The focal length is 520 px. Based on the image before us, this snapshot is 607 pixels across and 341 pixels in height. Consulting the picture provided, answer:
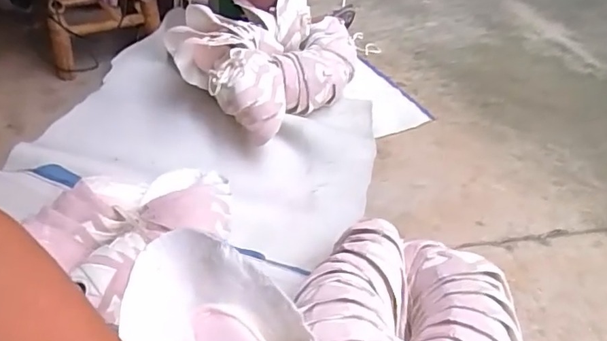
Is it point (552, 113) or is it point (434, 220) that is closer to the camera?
point (434, 220)

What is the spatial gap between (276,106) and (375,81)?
0.48m

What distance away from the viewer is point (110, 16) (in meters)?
1.43

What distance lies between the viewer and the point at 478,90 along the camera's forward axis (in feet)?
5.18

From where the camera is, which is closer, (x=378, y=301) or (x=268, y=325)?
(x=268, y=325)

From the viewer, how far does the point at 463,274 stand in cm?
79.5

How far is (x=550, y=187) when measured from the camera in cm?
123.0

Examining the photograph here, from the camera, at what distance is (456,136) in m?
1.36

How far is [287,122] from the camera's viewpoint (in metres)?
1.26

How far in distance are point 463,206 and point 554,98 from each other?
69.6 centimetres

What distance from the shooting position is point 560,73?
68.22 inches

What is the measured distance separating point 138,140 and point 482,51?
1.20 metres

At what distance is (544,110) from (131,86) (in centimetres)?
119.6

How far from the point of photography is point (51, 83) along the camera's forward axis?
4.651 feet

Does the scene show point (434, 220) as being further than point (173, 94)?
No

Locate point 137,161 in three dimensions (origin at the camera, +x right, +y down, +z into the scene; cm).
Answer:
(-39.7, -2.2, 124.6)

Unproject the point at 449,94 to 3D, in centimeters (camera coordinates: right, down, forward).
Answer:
(43.2, -22.4, 152.0)

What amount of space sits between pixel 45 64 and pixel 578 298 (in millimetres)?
1454

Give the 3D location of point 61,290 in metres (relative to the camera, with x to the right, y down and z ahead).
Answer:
(-0.115, 0.057, 0.247)

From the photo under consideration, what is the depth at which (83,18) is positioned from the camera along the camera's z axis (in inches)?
56.57

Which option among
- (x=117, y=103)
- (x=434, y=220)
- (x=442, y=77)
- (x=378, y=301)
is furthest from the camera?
(x=442, y=77)

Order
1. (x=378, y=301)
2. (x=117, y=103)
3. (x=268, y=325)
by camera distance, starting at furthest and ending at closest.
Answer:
(x=117, y=103)
(x=378, y=301)
(x=268, y=325)

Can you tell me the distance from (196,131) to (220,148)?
10.5 centimetres
